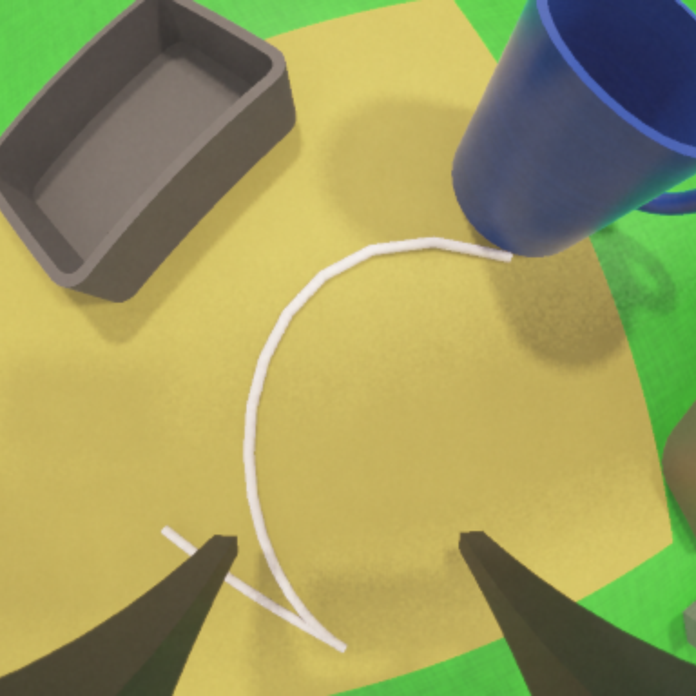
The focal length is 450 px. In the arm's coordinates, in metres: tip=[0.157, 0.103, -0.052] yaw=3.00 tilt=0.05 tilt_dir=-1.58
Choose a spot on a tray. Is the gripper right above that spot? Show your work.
Tray: at (133, 138)
Spot straight below the gripper: (348, 502)
Error right in the image ≈ -0.098 m
Error up in the image ≈ 0.163 m
Image right, in the arm's axes = (cos(yaw), sin(yaw)) = (cos(3.00), sin(3.00)) = (-0.990, 0.141)
Image up, in the arm's axes = (-sin(yaw), cos(yaw)) = (-0.141, -0.990)
Move = error right × image right + error up × image up = -0.098 × (-0.990, 0.141) + 0.163 × (-0.141, -0.990) = (0.074, -0.175) m
New position = tip + move = (0.157, 0.103) + (0.074, -0.175) = (0.231, -0.072) m
Length of the move = √(0.074² + (-0.175)²) = 0.190 m
Lined up (within 0.02 m)? 0.190 ≥ 0.02, so no
